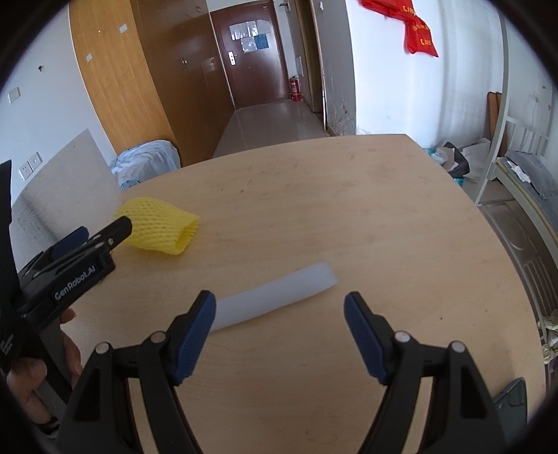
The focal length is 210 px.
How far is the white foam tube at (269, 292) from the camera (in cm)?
15.8
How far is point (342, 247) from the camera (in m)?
0.177
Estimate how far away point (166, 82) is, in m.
1.093
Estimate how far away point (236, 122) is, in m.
2.706
